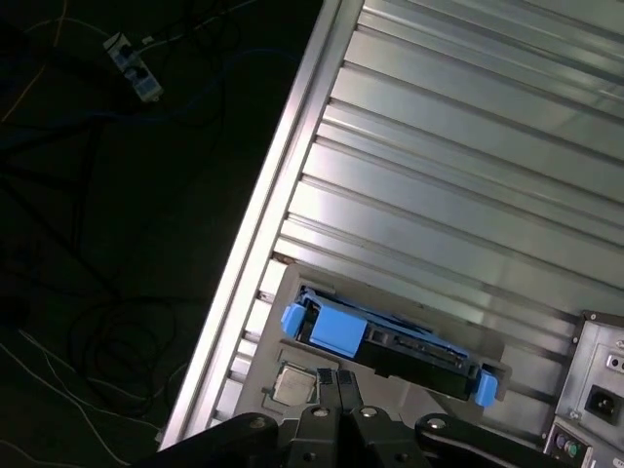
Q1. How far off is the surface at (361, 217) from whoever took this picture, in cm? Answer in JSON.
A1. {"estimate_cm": 37.0}

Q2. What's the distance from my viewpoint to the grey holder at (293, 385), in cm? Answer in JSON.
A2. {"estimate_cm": 34.2}

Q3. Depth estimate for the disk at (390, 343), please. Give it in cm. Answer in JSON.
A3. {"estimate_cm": 21.1}

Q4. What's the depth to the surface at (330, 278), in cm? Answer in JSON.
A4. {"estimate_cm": 36.1}

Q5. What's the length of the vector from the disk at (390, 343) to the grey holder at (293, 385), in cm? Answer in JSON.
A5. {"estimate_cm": 16.1}

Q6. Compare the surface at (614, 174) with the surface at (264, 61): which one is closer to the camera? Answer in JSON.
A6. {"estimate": "surface at (614, 174)"}

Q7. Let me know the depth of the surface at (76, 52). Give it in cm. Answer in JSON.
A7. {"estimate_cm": 120.0}

